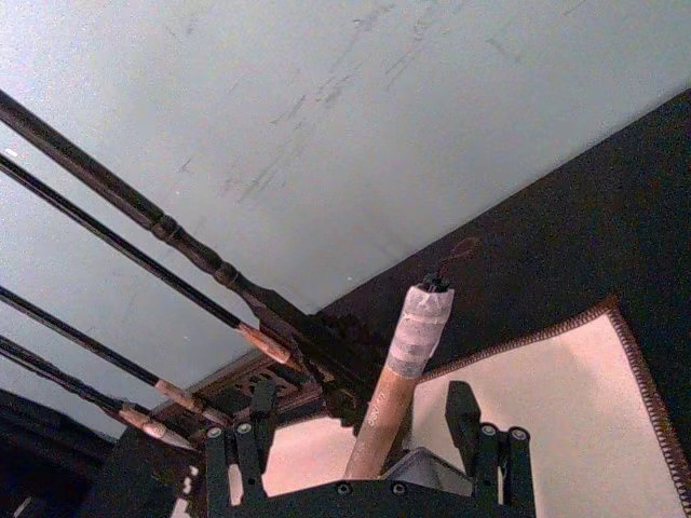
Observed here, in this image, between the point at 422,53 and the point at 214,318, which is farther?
the point at 214,318

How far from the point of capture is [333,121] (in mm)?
352

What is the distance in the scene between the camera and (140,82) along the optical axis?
1.171 ft

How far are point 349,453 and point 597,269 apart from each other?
21.3cm

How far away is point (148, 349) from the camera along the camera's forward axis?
2.179ft

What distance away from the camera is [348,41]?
0.31 meters

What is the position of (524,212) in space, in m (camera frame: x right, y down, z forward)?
(0.144, -0.038, 0.336)

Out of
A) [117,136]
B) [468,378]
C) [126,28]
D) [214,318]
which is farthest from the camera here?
[214,318]

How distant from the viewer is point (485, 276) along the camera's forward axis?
0.33 meters

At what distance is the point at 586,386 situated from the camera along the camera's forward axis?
21.3cm

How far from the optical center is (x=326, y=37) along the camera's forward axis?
30.8cm

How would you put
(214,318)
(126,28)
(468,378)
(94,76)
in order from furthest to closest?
(214,318)
(94,76)
(126,28)
(468,378)

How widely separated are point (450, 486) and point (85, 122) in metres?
0.42

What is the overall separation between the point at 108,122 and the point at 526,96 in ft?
1.18

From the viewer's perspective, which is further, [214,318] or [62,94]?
[214,318]

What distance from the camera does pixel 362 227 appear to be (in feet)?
1.39

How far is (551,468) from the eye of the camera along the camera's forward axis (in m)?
0.20

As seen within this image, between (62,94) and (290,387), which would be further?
(62,94)

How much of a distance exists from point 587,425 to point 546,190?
0.19 metres

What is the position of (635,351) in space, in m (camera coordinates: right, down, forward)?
(0.142, 0.045, 0.205)

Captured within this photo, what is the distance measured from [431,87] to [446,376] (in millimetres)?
212

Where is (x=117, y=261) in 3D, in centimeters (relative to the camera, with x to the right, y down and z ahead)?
(-28.2, 0.3, 52.7)

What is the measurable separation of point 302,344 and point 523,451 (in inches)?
5.83
